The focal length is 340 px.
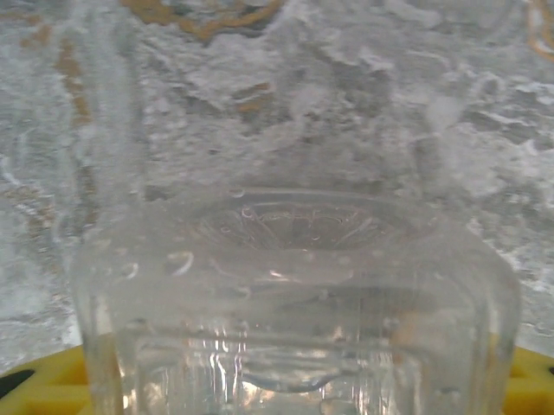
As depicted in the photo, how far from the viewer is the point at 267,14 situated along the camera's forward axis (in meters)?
0.085

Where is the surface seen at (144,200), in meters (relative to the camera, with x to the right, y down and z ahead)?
(-0.039, -0.002, 0.098)

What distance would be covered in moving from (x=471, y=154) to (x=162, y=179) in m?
0.082

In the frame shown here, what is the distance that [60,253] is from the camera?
105 mm

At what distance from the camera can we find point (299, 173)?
0.091 metres

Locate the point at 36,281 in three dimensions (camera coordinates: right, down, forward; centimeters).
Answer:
(-7.8, 2.4, 10.8)

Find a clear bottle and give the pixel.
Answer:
(294, 294)

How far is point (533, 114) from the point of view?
3.21 inches

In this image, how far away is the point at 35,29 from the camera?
0.092 meters

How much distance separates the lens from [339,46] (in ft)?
0.275

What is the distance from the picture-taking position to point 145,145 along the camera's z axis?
9.5 cm

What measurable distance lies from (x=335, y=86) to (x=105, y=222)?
0.251 ft

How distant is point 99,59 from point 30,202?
0.049 meters

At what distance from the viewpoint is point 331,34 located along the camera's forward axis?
0.084 metres
